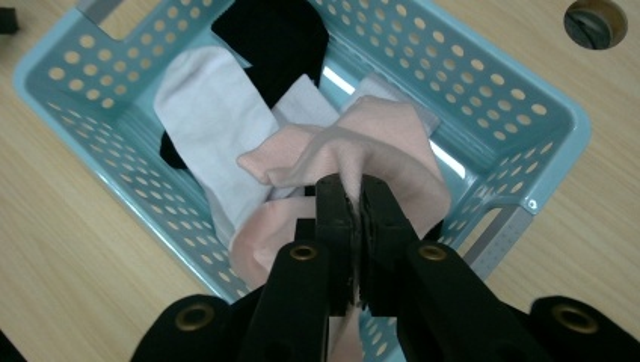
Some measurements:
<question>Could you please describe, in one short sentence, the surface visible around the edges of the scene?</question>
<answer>It is a light wood-grain surface with a round hole in it.</answer>
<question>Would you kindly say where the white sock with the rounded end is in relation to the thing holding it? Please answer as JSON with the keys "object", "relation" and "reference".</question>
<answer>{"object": "white sock", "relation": "in", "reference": "blue basket"}</answer>
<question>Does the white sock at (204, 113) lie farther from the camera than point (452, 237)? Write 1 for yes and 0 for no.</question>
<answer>1</answer>
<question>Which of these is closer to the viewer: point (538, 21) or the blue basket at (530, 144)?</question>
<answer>the blue basket at (530, 144)</answer>
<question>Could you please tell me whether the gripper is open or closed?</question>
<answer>Closed, pinching pink fabric</answer>
